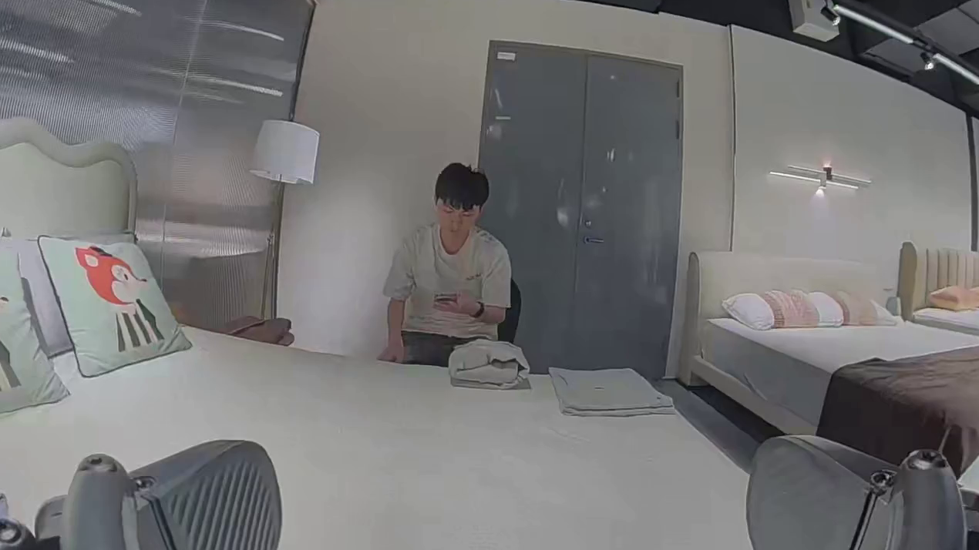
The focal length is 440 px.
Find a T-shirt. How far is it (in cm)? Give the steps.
Position in the image: (422, 273)
Endpoints: (388, 274), (510, 286)
Size in pixels = √((510 − 388)² + (286 − 274)²) = 123 px
Actual size ≈ 48.7 cm
Depth = focal length × actual size ÷ size in pixels = 440 × 48.7 ÷ 123 = 174.2 cm
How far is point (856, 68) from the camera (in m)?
3.101
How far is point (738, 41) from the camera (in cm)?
301.4
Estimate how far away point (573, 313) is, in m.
2.905
